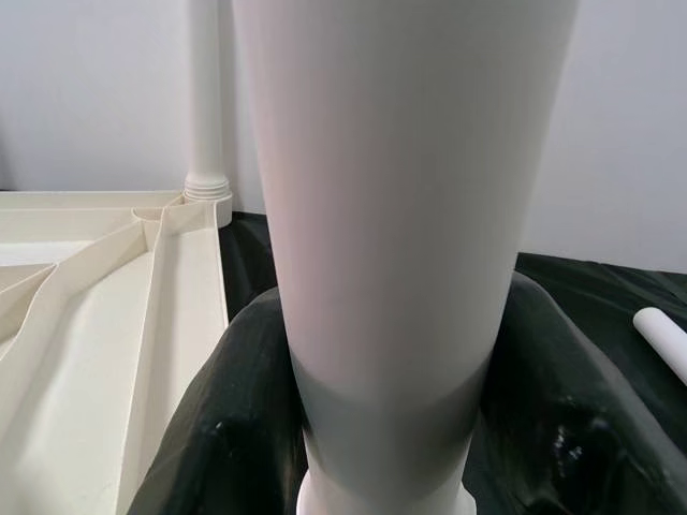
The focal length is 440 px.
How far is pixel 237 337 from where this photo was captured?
0.212 ft

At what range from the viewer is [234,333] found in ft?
0.215

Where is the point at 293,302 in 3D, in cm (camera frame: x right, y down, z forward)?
(-0.7, 0.7, 6.0)

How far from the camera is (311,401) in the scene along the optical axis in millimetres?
66

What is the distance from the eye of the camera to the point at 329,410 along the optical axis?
0.212 ft

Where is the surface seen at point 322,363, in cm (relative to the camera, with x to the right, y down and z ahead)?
(-0.3, 1.6, 6.1)

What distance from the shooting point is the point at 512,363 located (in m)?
0.062

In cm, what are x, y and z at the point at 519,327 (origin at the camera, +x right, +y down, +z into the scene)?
(2.6, 1.1, 6.3)

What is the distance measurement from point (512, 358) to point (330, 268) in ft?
0.099

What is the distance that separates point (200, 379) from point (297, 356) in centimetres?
1.4

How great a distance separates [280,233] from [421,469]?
0.044 metres

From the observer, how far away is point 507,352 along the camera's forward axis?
2.49 inches

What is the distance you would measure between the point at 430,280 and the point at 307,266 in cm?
1.6

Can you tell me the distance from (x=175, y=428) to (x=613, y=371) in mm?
59

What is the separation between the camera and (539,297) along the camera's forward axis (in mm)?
68

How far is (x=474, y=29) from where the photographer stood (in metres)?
0.048

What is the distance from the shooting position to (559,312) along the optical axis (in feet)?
0.214
